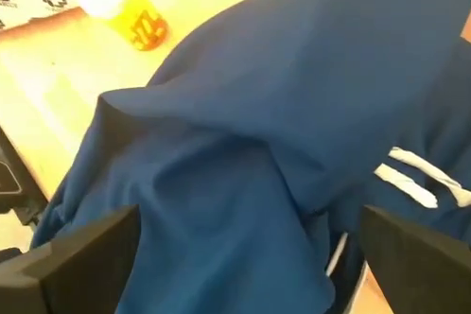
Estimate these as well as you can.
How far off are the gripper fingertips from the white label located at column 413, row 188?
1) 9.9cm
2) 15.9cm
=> 1
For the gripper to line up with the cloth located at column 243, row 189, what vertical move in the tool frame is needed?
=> Up: 0.2cm.
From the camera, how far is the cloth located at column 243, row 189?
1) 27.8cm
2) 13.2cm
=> 2
